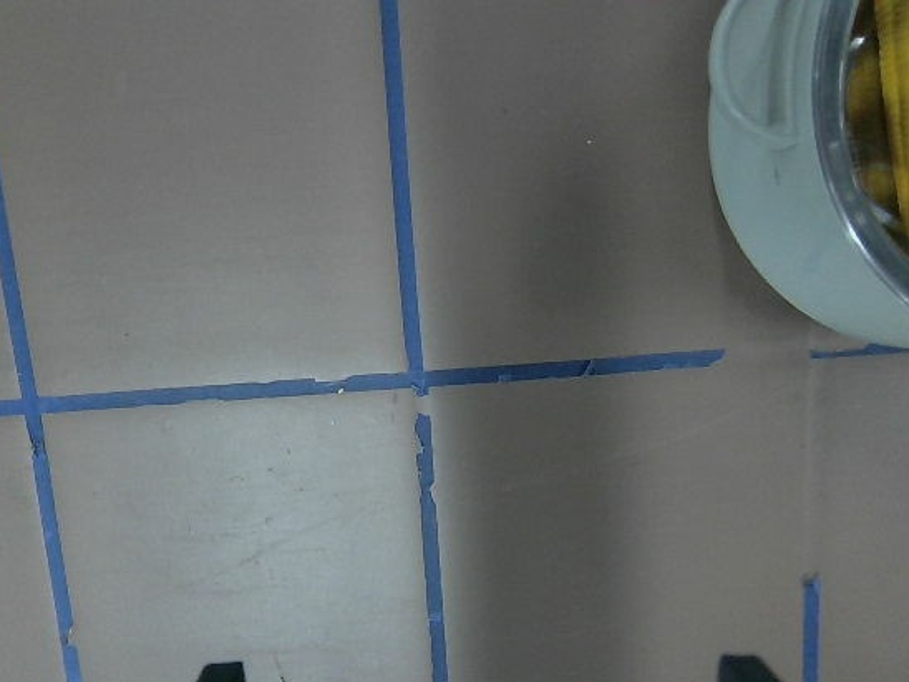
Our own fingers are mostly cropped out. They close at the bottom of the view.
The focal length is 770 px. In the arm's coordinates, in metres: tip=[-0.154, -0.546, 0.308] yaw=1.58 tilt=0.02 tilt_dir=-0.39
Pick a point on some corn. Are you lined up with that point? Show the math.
Corn: at (906, 24)
Where the gripper would land: (443, 427)
Error right in the image: about 0.216 m
Error up in the image: about 0.199 m
Image right, in the arm's axes = (cos(yaw), sin(yaw)) = (cos(1.58), sin(1.58)) = (-0.009, 1.000)
Image up, in the arm's axes = (-sin(yaw), cos(yaw)) = (-1.000, -0.009)
Move = error right * image right + error up * image up = 0.216 * (-0.009, 1.000) + 0.199 * (-1.000, -0.009) = (-0.201, 0.214) m
New position = tip + move = (-0.154, -0.546) + (-0.201, 0.214) = (-0.355, -0.332) m
Distance to move = sqrt((-0.201)^2 + 0.214^2) = 0.294 m
Lined up (within 0.02 m)? 0.294 >= 0.02, so no
